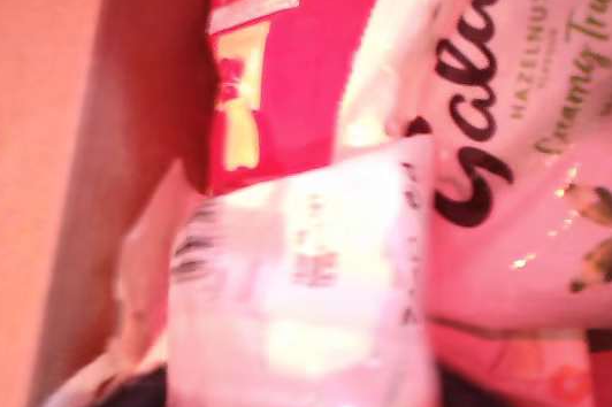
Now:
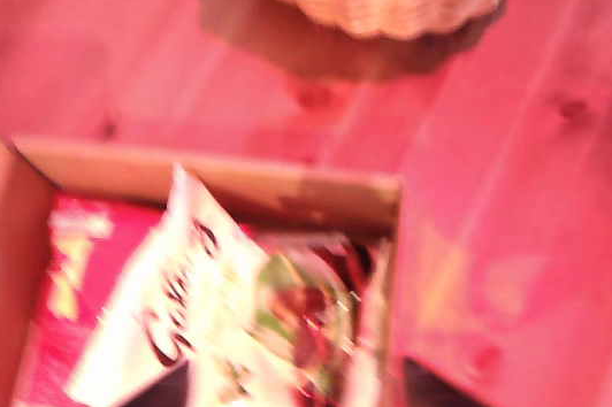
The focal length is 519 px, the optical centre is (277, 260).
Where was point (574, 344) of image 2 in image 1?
out of view
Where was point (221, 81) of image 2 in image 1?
out of view
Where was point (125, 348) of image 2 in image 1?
[385, 168]
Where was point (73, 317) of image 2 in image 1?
[263, 159]
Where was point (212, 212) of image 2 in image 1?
out of view
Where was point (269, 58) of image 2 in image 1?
out of view
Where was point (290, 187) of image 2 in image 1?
out of view
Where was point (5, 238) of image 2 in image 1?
[135, 30]
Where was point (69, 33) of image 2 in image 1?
out of view
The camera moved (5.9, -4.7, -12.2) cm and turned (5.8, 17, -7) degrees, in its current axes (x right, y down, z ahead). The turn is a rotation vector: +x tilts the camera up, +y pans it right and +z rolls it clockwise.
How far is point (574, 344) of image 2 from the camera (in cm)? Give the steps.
In image 1: out of view, so can't triangulate
Depth ≈ 26.5 cm
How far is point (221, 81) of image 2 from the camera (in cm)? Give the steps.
In image 1: out of view, so can't triangulate
Depth ≈ 34.2 cm
